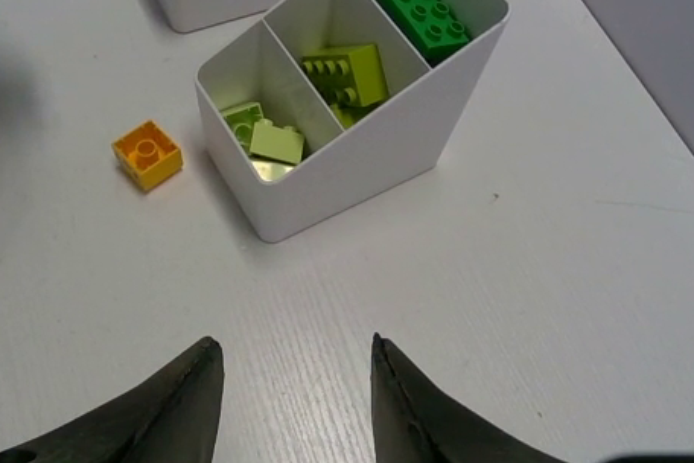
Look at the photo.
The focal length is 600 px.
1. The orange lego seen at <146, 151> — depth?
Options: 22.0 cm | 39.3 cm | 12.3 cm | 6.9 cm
39.3 cm
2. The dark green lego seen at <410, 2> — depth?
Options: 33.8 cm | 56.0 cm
33.8 cm
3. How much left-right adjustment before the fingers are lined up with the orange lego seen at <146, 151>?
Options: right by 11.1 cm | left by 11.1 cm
left by 11.1 cm
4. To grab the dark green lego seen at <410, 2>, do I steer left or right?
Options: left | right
right
